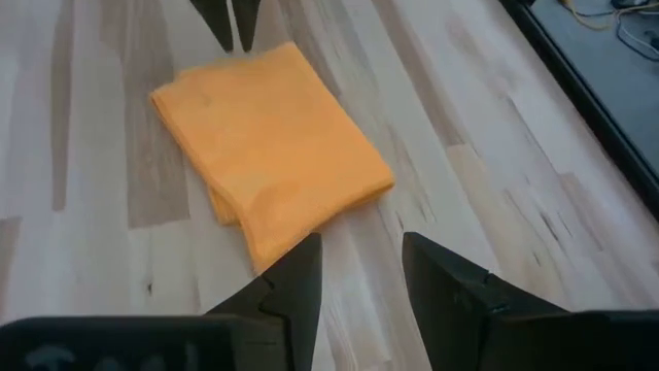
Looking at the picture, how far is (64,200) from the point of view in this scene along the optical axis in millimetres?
258

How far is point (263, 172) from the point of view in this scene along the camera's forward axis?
290 millimetres

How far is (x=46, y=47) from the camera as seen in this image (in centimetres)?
31.7

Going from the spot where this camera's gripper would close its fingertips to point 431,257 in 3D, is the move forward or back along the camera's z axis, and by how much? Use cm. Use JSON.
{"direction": "back", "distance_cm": 2.5}

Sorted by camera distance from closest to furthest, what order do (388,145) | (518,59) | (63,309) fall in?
1. (63,309)
2. (388,145)
3. (518,59)

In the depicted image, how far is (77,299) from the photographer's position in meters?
0.229

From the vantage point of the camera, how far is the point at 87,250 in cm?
24.5

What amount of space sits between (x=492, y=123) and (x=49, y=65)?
462 millimetres

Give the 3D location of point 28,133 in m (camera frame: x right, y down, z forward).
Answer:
(-0.253, -0.045, 0.276)

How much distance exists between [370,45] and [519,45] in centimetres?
23.3

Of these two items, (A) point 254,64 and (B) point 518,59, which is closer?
(A) point 254,64

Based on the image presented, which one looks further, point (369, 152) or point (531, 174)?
point (531, 174)

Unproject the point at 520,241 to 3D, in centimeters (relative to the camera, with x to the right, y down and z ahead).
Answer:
(18.5, 5.3, 32.4)

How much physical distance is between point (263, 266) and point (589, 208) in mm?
353

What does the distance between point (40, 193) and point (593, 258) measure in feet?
1.642

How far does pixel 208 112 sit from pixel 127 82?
0.291ft

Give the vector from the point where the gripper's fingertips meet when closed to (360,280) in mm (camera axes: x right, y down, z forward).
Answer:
(15, 59, 166)

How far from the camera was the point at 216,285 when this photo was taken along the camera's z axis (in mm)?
251

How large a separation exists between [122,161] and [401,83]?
0.978 feet

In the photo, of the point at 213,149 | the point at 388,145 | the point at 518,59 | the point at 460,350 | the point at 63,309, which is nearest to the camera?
the point at 460,350

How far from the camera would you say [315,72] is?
372 millimetres

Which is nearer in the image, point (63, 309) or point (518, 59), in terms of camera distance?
point (63, 309)

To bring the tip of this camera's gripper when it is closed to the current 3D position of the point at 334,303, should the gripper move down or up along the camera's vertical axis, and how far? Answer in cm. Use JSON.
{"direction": "down", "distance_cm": 7.3}

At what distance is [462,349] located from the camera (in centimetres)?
6.8

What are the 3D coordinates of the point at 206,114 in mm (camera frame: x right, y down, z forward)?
(-114, -66, 306)

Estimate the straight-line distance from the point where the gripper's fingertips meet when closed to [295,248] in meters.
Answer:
0.029

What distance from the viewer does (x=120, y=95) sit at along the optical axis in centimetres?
31.0
